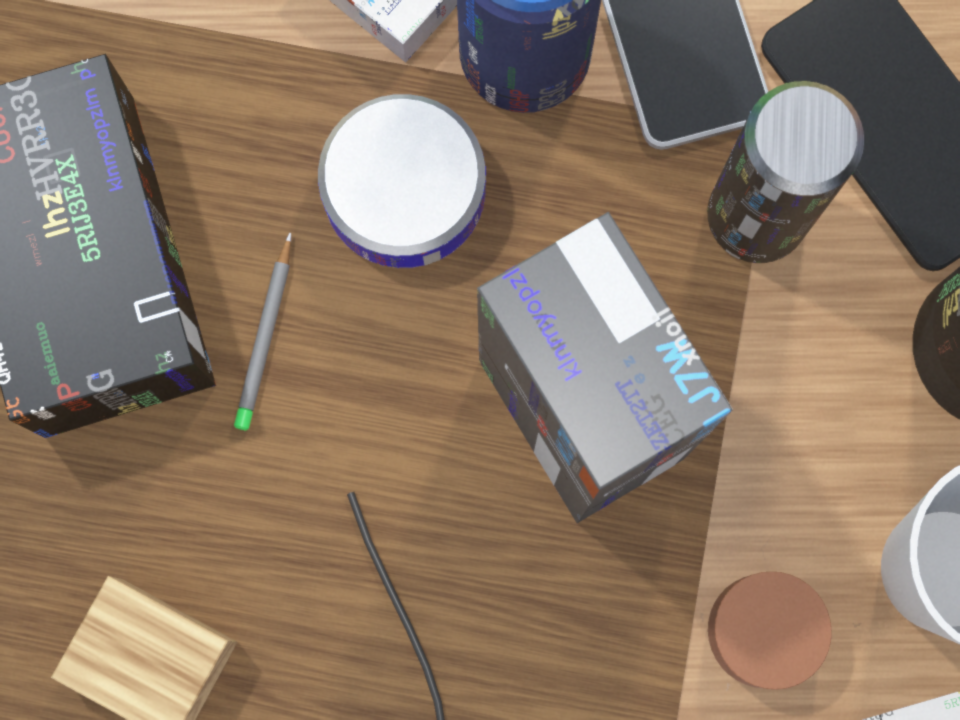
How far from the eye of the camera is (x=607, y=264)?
0.668 metres

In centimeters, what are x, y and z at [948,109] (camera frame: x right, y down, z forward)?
(24.6, -13.2, 85.0)

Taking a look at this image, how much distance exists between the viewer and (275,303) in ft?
2.733

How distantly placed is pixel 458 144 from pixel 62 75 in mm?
198

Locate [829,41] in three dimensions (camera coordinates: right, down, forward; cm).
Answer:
(18.5, -16.9, 85.7)

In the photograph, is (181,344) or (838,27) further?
(838,27)

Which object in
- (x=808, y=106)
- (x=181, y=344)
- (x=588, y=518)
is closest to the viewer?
(x=808, y=106)

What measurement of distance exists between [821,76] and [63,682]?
1.616 ft

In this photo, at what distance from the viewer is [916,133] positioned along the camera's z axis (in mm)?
848

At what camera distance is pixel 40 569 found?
0.816 meters

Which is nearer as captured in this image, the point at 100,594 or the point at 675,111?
the point at 100,594

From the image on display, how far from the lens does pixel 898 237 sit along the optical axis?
0.844m

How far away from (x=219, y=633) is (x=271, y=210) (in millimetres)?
220

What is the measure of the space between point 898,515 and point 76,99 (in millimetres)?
460

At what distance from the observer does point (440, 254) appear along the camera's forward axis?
32.66 inches

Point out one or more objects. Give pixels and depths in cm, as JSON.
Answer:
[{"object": "box", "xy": [87, 258], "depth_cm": 77.8}, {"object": "block", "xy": [143, 656], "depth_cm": 77.6}]

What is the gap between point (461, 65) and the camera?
855mm

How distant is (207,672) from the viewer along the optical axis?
77.5 centimetres
